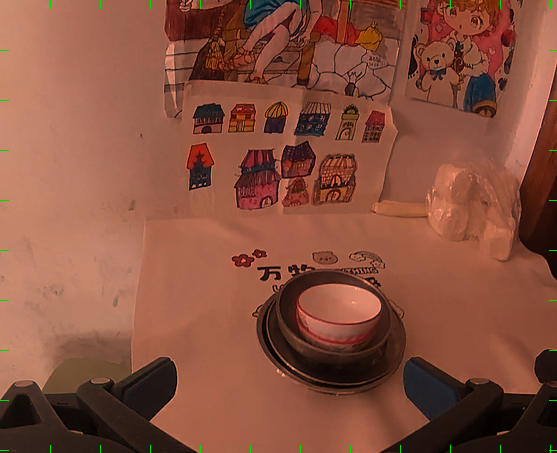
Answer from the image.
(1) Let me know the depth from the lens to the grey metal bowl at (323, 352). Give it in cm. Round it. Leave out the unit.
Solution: 31
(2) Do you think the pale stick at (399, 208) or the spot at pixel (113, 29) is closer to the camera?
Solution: spot at pixel (113, 29)
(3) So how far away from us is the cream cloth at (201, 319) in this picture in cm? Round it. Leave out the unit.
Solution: 41
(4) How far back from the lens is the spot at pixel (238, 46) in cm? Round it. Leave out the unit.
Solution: 48
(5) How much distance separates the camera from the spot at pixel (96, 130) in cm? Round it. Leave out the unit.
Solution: 48
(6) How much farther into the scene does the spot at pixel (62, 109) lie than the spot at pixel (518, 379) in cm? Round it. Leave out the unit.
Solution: 10
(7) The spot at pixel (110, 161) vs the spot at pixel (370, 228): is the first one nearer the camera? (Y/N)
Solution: Y
